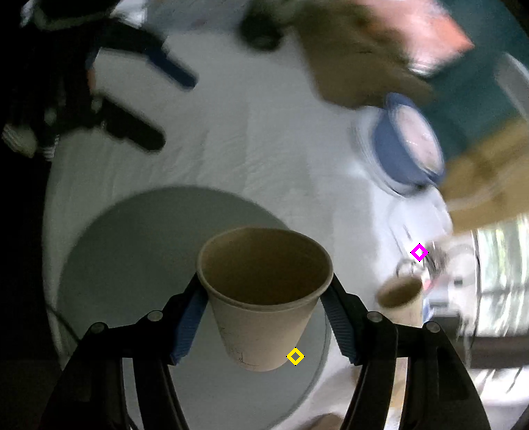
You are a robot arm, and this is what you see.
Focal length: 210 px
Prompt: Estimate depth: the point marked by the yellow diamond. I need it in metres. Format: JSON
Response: {"answer_m": 0.187}

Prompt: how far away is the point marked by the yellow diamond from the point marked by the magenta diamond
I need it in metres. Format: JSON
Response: {"answer_m": 0.232}

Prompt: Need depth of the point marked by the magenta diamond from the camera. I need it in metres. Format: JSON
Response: {"answer_m": 0.254}

